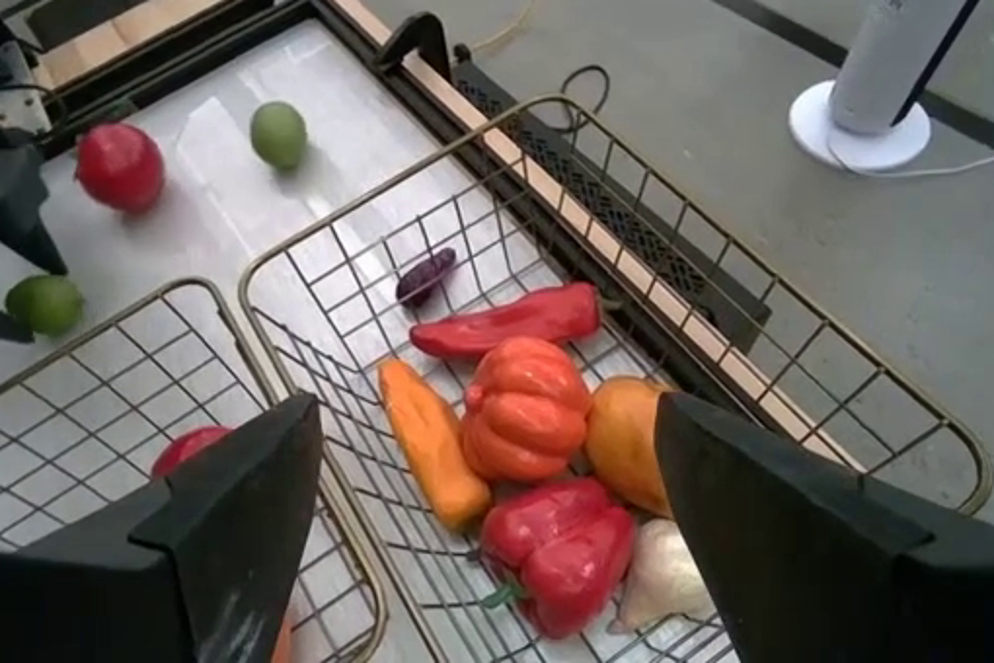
As seen from the camera, a string stretched from the gripper to the red pepper seen at (560, 533) would run in which direction, left or right?
a. right
b. left
a.
If I crop the image to keep only what lies right of the gripper, will the red pepper seen at (560, 533) still be in the crop?
a. yes
b. no
a.
